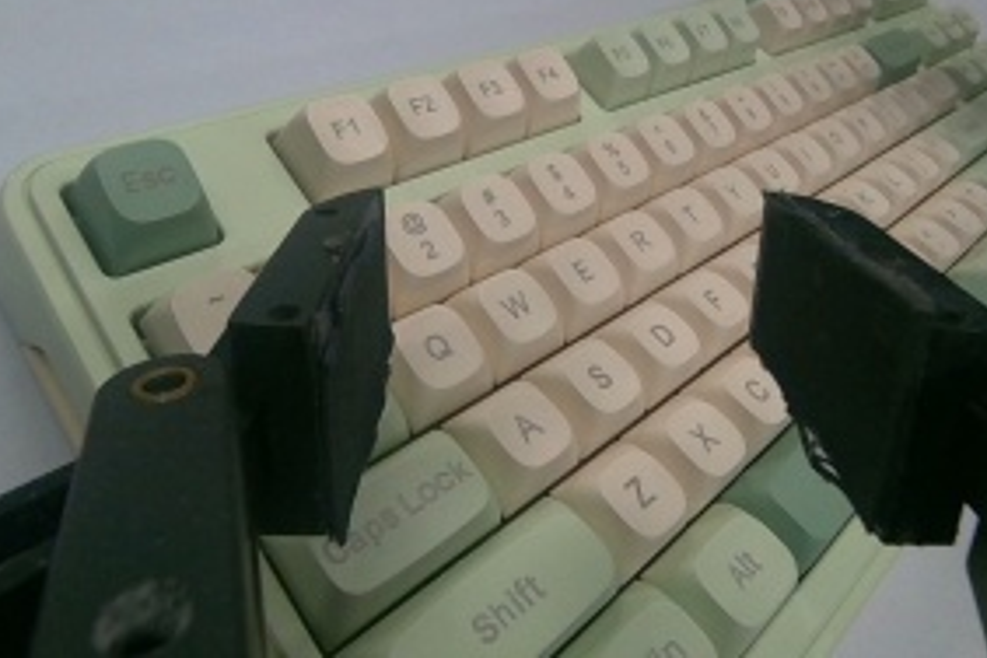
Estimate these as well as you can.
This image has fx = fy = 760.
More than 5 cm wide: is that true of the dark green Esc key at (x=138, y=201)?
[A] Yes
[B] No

B

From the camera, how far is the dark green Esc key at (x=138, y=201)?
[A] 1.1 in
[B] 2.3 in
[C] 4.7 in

C

